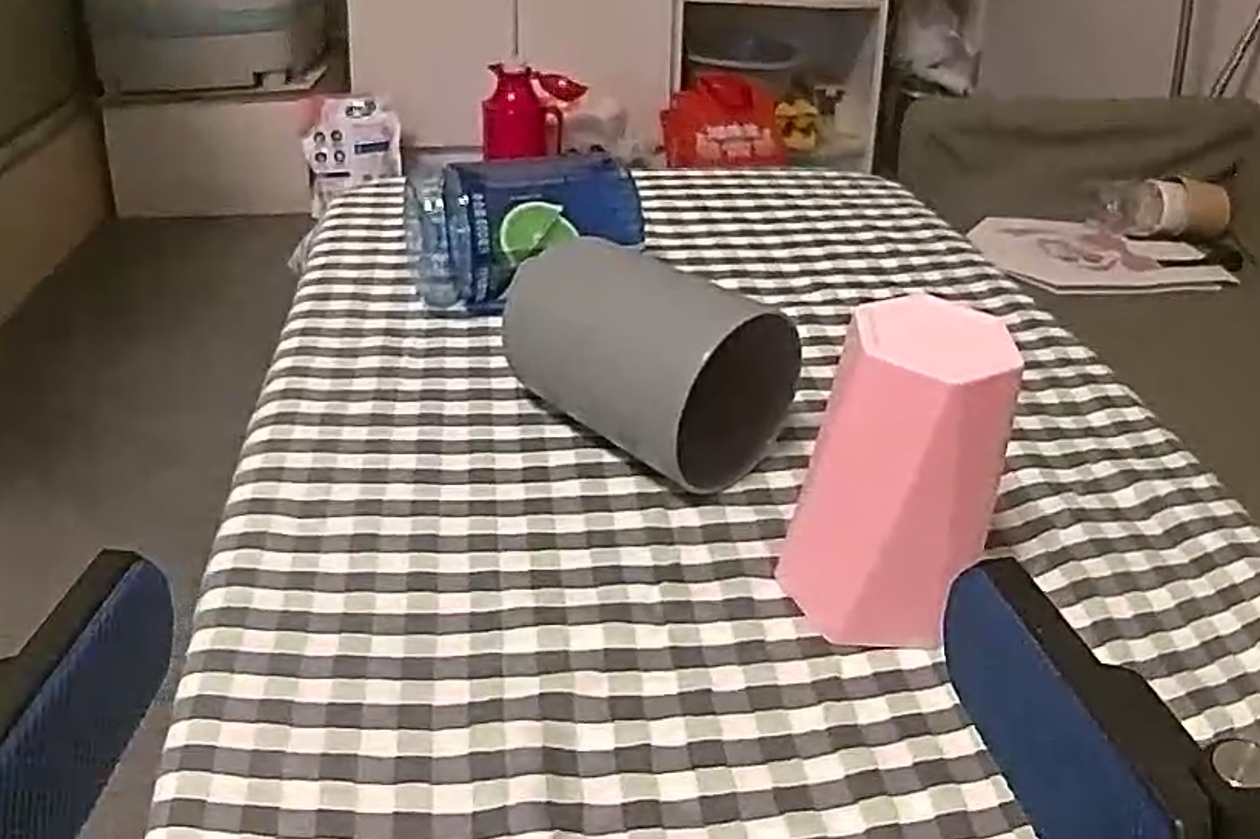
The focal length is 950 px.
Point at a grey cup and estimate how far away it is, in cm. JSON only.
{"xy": [649, 384], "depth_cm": 32.0}
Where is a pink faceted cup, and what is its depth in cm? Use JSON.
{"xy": [903, 473], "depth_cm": 24.6}
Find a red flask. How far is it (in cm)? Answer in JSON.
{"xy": [510, 111], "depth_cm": 166.4}
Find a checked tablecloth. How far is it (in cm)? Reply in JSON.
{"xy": [592, 781], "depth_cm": 22.8}
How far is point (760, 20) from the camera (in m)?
2.141
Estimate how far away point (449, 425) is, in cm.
38.0
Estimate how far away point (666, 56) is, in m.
1.988
